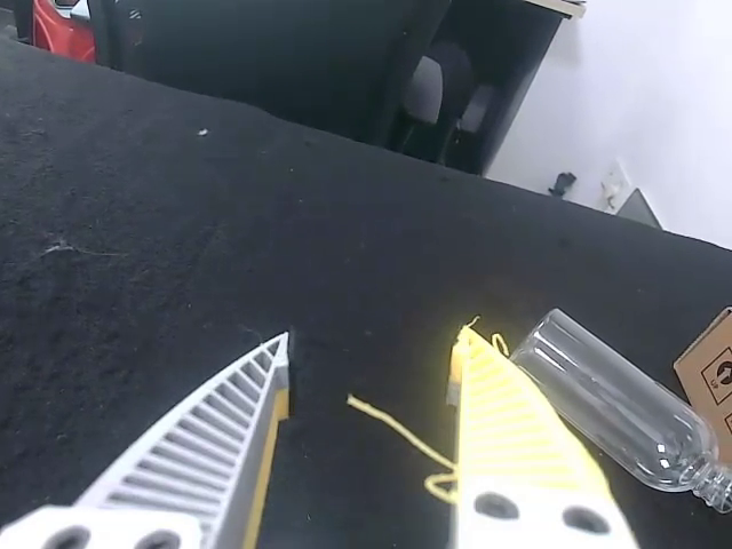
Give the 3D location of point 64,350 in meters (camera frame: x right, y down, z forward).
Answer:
(-0.128, 0.037, 0.232)

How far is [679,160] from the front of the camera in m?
1.22

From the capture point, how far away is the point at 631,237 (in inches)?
16.93

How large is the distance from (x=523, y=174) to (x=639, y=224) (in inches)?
60.09

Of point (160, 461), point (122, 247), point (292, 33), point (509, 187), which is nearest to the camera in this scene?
point (160, 461)

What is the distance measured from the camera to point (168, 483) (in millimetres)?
84

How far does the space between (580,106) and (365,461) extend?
1631 millimetres

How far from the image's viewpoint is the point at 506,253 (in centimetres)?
37.1

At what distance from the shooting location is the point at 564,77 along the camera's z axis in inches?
64.64

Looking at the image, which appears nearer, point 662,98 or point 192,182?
point 192,182

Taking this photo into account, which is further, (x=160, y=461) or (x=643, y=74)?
(x=643, y=74)

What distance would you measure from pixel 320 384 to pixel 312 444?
31 millimetres

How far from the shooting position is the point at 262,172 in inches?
14.66

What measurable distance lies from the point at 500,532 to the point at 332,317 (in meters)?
0.22

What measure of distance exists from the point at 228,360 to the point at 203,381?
0.053 feet

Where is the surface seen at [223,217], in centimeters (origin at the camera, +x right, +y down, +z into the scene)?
(-8.0, -3.1, 32.4)

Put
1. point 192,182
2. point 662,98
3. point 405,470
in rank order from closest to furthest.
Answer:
point 405,470 → point 192,182 → point 662,98

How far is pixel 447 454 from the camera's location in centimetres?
23.9

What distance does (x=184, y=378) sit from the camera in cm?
23.6

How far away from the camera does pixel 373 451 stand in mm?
232

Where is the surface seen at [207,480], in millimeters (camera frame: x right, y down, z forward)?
(-24, 35, 85)

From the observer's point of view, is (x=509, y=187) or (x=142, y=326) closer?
(x=142, y=326)

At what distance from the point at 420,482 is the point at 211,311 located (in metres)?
0.13
